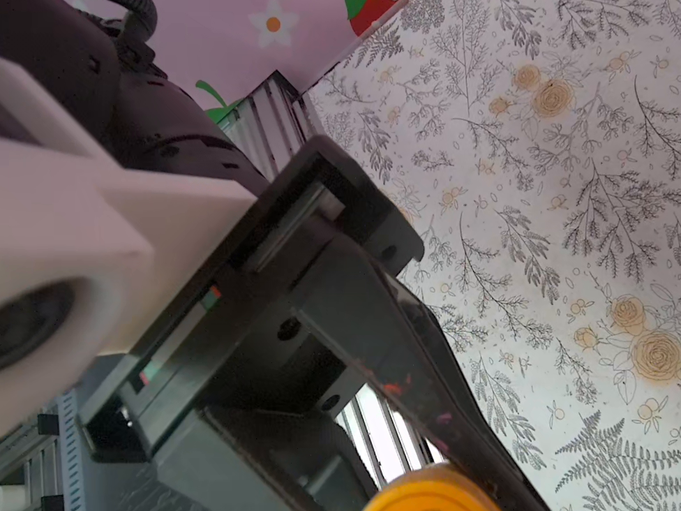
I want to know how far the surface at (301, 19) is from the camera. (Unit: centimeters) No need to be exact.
68 cm
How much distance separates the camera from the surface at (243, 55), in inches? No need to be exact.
28 in
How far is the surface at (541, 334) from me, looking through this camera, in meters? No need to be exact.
0.39 m
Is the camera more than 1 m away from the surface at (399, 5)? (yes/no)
No
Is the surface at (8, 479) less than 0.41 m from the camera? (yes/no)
No
